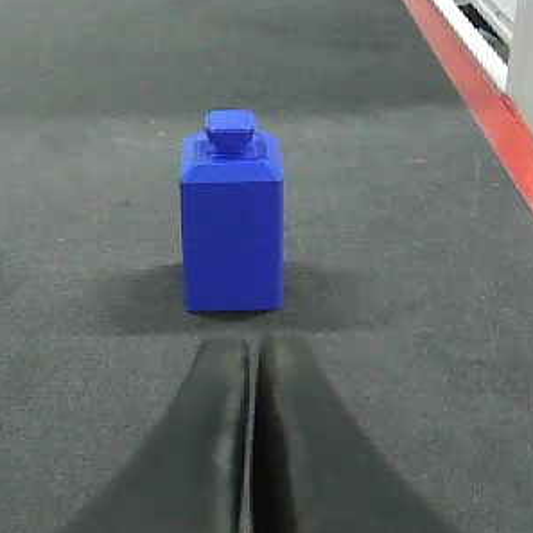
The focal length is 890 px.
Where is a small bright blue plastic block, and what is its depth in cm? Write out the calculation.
Location: (232, 187)
Endpoints: (233, 110), (233, 309)
Size in pixels = 309 − 110 = 199 px
Physical size ≈ 9.1 cm
Depth = focal length × physical size ÷ size in pixels = 890 × 9.1 ÷ 199 = 40.7 cm
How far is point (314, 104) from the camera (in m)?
0.642
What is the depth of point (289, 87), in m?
0.677
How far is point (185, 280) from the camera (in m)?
0.402
